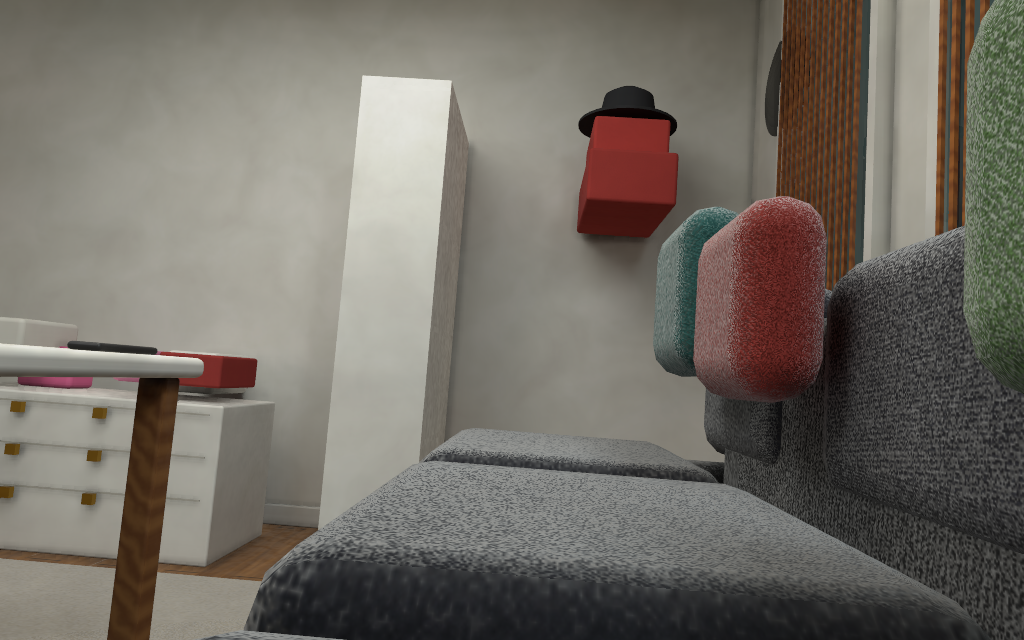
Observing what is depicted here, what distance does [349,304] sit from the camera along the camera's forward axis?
2597mm

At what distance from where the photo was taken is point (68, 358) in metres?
0.958

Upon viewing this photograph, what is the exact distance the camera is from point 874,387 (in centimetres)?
87.1

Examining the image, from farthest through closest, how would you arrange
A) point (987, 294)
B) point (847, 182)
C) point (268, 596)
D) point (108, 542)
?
point (108, 542), point (847, 182), point (268, 596), point (987, 294)

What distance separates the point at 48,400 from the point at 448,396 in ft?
5.337

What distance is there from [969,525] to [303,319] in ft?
9.985

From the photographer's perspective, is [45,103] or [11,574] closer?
[11,574]

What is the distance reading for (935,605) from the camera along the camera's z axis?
0.494m

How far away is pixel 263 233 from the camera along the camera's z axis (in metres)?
3.364

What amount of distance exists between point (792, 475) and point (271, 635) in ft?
3.343

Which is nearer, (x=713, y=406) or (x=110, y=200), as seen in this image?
(x=713, y=406)

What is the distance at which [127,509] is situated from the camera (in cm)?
125.3

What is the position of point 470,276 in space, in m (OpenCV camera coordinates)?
(-0.206, -0.216, 3.310)

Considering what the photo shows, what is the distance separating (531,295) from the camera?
129.61 inches

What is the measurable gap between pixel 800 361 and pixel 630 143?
206.9cm

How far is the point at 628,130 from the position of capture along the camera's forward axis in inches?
110.54

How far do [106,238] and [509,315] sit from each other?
6.839 ft

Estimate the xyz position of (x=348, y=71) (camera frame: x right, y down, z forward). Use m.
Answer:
(-0.839, -1.275, 3.426)

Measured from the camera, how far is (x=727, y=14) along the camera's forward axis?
3389mm

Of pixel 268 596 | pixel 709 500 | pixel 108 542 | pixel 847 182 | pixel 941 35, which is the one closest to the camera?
pixel 268 596

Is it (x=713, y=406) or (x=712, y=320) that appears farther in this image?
(x=713, y=406)

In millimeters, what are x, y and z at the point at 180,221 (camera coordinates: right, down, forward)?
(-1679, -499, 3384)

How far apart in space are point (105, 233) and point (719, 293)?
3.383 metres
